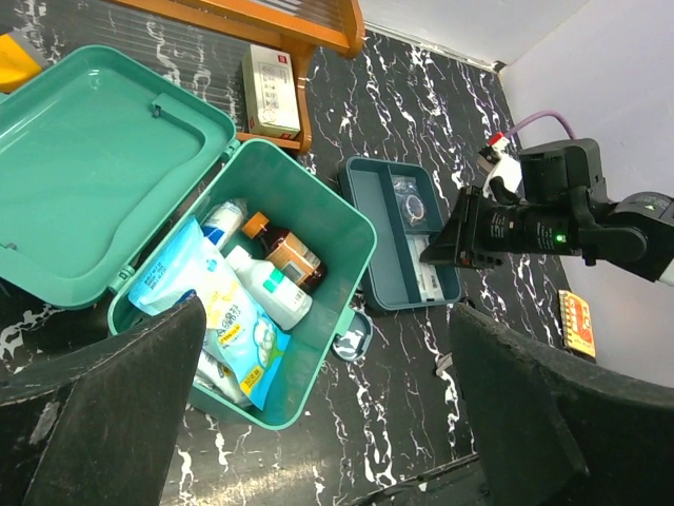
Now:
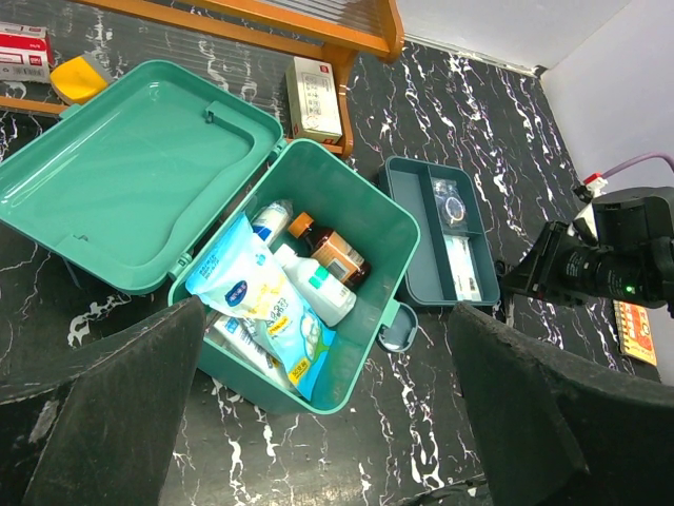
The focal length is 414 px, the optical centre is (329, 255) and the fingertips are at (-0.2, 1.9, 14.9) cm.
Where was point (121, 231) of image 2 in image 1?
[56, 238]
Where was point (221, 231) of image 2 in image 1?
[169, 238]
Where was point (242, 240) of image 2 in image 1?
[192, 246]
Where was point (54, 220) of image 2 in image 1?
out of view
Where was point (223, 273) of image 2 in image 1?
[171, 282]
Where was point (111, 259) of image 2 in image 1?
[43, 271]
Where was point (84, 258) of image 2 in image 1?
[13, 271]
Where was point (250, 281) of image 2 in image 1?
[199, 290]
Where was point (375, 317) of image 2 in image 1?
[332, 321]
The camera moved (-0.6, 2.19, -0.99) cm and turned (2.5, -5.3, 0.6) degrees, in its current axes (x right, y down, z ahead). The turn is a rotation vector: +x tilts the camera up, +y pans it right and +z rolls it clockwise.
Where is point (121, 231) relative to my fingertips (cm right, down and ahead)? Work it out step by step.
In image 1: (56, 238)
Lens distortion: small
Without the rotation = (56, 238) rotated by (-2.5, 5.3, -0.6) degrees = (108, 259)
Parallax in y = 259 - 231 = 28 px
Pixels from centre = 259 - 255 = 4 px
Depth = (focal length · move down - pixels from centre · move ahead) / parallax = (414 · 2.19 - 4 · (-0.99)) / 28 = (906.66 - (-3.96)) / 28 = 910.62 / 28 = 32.5 cm
Right of the camera ≈ -16.5 cm
Down from the camera ≈ -1.9 cm
From the fingertips = (right, down, depth) - fingertips = (-16.5, -1.9, 32.5) - (-0.2, 1.9, 14.9) = (-16.3, -3.8, 17.6) cm
Between the fingers? no
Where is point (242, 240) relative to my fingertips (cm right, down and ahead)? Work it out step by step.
In image 1: (192, 246)
Lens distortion: small
Without the rotation = (192, 246) rotated by (-2.5, 5.3, -0.6) degrees = (233, 265)
Parallax in y = 265 - 240 = 25 px
Pixels from centre = 265 - 255 = 10 px
Depth = (focal length · move down - pixels from centre · move ahead) / parallax = (414 · 2.19 - 10 · (-0.99)) / 25 = (906.66 - (-9.9)) / 25 = 916.56 / 25 = 36.7 cm
Right of the camera = (x - centre x) · depth / focal length = (242 - 329) · 36.7 / 414 = -7.7 cm
Down from the camera = (y - centre y) · depth / focal length = (240 - 255) · 36.7 / 414 = -1.3 cm
From the fingertips = (right, down, depth) - fingertips = (-7.7, -1.3, 36.7) - (-0.2, 1.9, 14.9) = (-7.5, -3.2, 21.8) cm
Between the fingers? no
